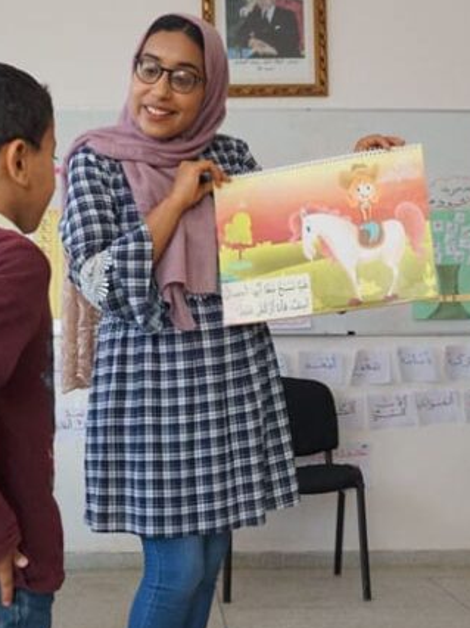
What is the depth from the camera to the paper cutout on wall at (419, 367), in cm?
399.0
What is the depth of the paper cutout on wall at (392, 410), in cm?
399.6
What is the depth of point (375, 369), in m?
3.977
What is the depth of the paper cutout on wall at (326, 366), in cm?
396.5
